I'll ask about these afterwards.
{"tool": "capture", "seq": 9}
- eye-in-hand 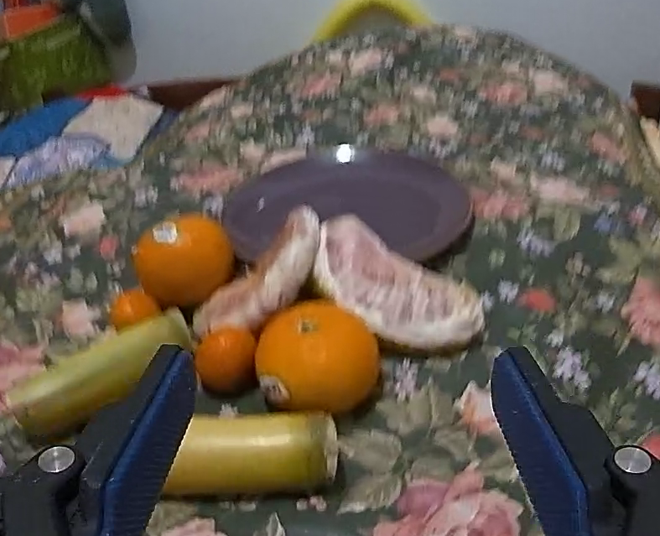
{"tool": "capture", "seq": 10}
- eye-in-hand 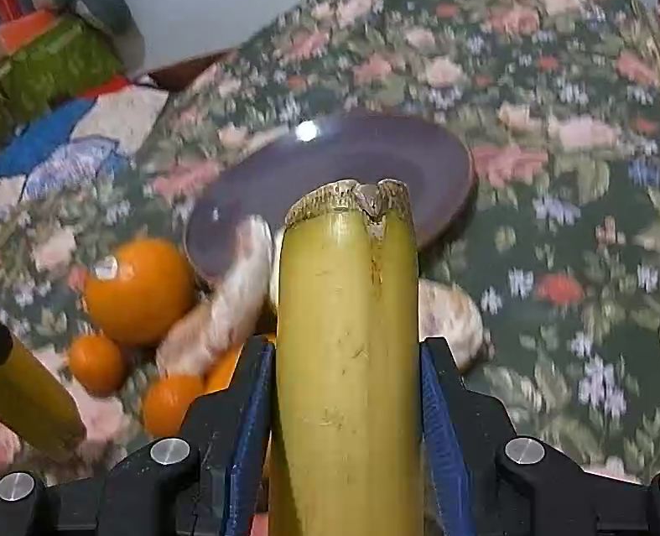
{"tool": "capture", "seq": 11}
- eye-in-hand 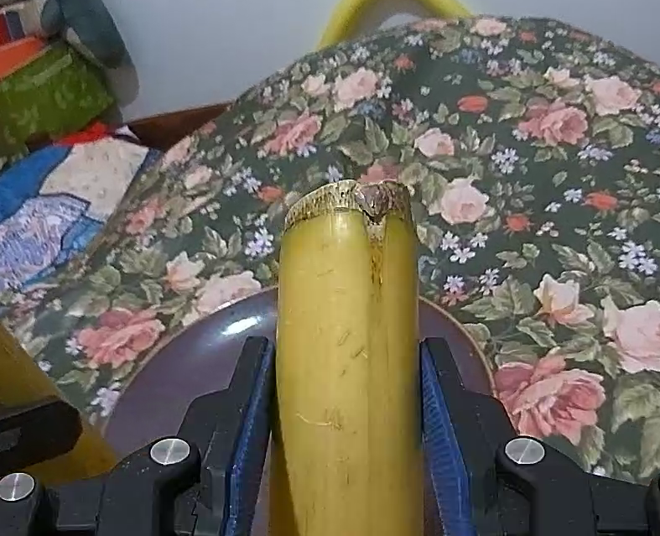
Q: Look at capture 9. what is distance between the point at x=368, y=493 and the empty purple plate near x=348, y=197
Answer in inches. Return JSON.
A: {"estimate_in": 10.2}
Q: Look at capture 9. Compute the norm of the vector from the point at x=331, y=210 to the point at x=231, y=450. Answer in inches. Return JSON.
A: {"estimate_in": 9.4}
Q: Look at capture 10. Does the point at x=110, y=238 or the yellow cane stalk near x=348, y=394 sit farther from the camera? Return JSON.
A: {"estimate": "point at x=110, y=238"}
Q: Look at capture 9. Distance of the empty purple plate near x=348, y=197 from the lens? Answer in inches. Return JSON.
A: {"estimate_in": 16.6}
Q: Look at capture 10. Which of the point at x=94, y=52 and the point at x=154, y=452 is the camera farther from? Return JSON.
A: {"estimate": "point at x=94, y=52"}
